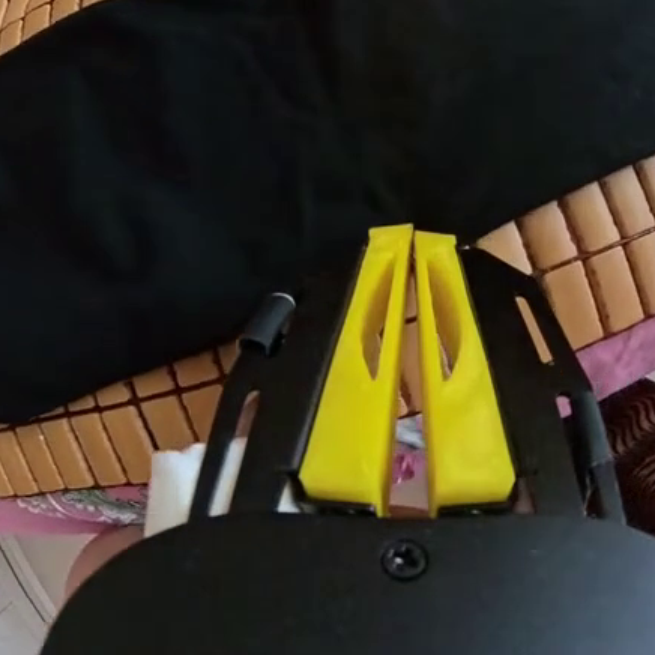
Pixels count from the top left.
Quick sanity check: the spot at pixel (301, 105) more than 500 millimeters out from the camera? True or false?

False.

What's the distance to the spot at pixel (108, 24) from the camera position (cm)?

Approximately 21.4 centimeters.

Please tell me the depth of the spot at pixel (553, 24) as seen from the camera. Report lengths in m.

Approximately 0.187 meters.

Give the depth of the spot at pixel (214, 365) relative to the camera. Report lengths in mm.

Approximately 234 millimeters.

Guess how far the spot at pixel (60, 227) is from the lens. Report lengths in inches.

Approximately 9.0 inches.

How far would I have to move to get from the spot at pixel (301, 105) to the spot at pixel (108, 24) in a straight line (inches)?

Approximately 6.0 inches.

